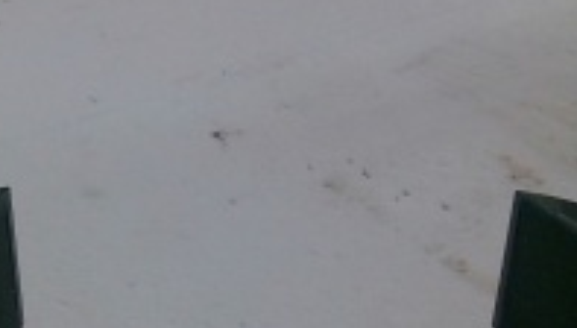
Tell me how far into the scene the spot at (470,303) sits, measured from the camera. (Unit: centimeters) The camera is 19.1 centimeters from the spot at (470,303).
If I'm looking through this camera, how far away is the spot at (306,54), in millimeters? The camera is 331 millimeters from the spot at (306,54).
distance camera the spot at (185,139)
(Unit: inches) Somewhere near 9.8 inches.
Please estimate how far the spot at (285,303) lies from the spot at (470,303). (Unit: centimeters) Roughly 5.5 centimeters.
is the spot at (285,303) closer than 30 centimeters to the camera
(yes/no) Yes
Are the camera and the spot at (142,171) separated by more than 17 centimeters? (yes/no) Yes
